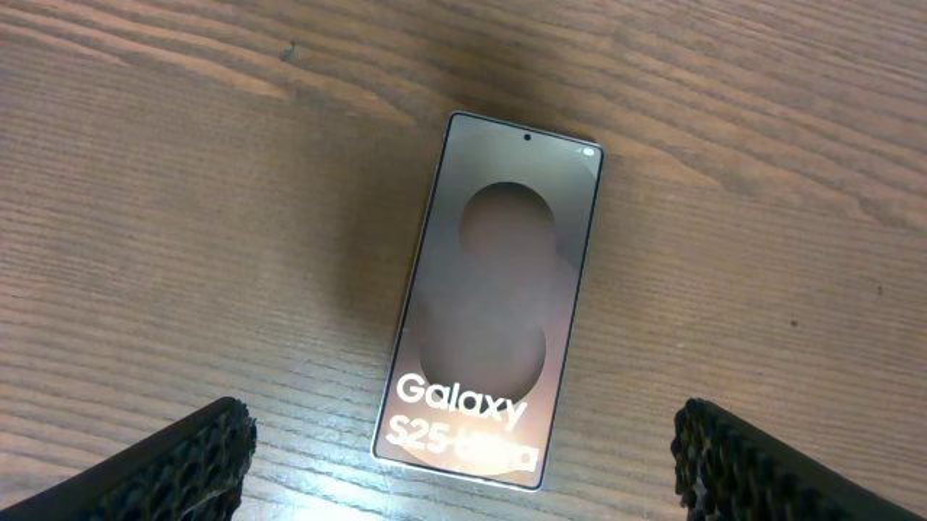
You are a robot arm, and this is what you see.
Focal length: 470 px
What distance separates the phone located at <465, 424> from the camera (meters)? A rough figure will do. 0.21 meters
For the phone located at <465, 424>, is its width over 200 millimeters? No
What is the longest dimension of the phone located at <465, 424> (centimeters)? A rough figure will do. 16 centimeters
